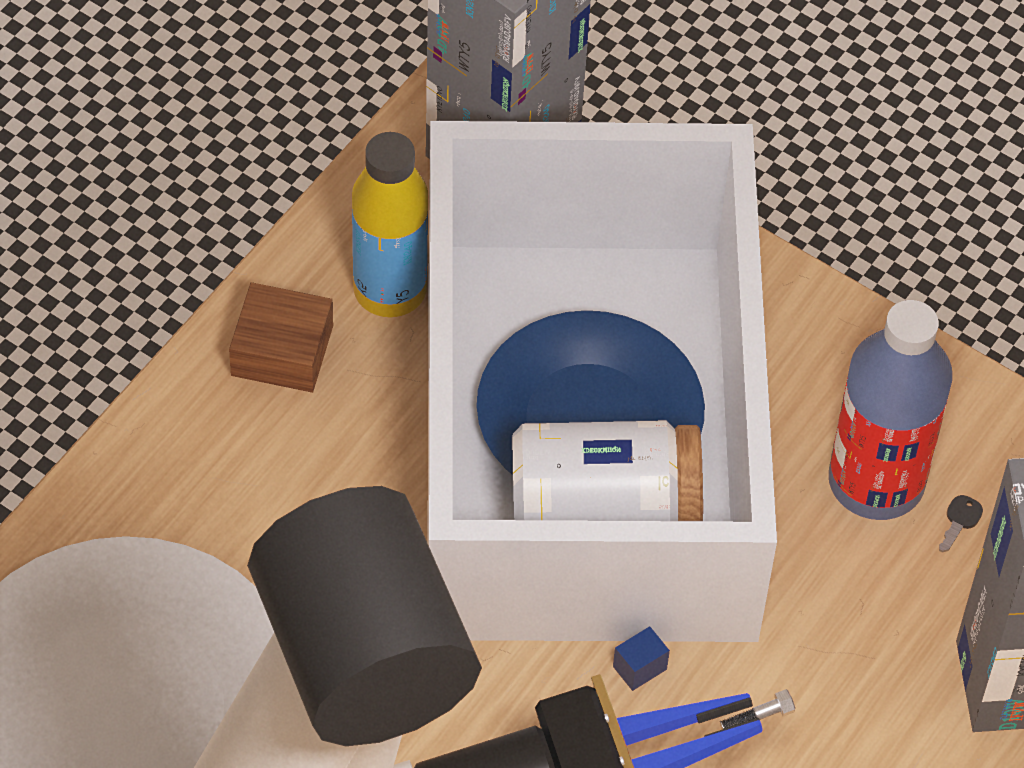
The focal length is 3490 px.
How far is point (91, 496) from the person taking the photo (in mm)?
2152

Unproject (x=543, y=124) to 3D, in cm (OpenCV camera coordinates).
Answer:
(2.0, -16.1, 216.7)

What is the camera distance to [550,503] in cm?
206.7

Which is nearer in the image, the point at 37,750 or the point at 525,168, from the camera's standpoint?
the point at 37,750

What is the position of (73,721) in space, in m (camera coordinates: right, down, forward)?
(-0.259, 0.199, 2.064)

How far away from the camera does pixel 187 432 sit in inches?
85.79

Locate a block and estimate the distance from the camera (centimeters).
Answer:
(281, 337), 218.1 centimeters

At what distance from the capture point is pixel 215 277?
10.852 feet

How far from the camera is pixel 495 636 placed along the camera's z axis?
6.896 ft

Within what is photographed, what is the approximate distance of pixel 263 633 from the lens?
6.831ft

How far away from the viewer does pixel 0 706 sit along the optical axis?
2.063 m

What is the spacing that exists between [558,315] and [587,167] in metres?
0.097

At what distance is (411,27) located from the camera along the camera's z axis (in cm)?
347.7

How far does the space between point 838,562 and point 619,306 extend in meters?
0.227

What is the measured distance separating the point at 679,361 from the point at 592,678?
292 mm

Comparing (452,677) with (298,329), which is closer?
(452,677)

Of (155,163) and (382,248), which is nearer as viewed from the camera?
(382,248)

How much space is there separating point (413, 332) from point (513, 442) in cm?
16.8
